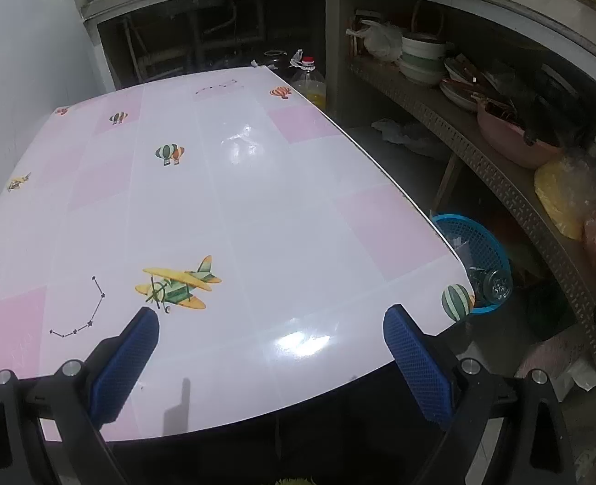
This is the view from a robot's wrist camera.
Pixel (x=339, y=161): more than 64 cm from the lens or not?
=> no
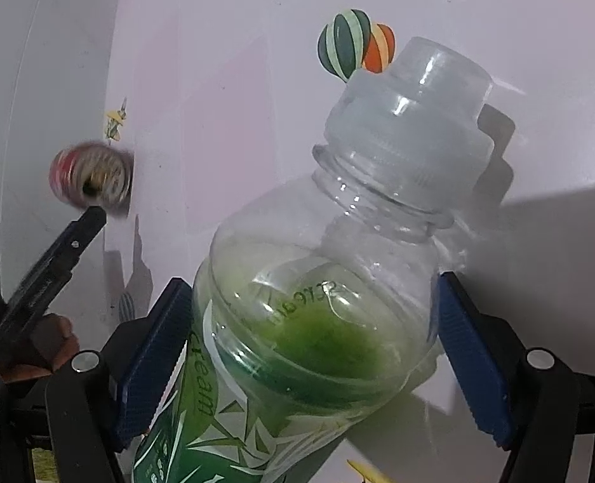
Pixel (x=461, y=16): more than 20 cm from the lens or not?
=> no
